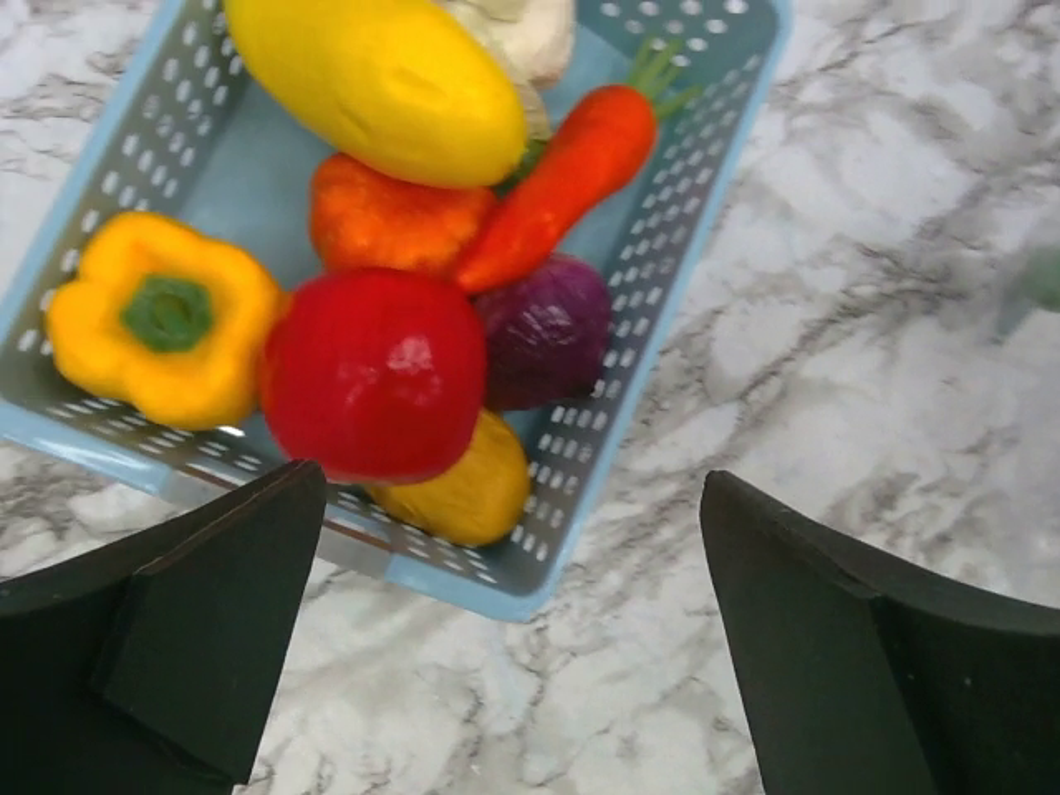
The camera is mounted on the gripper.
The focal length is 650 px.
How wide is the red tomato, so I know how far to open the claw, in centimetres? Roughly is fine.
7
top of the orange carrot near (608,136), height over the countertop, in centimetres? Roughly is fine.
9
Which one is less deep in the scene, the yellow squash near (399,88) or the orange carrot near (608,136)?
yellow squash
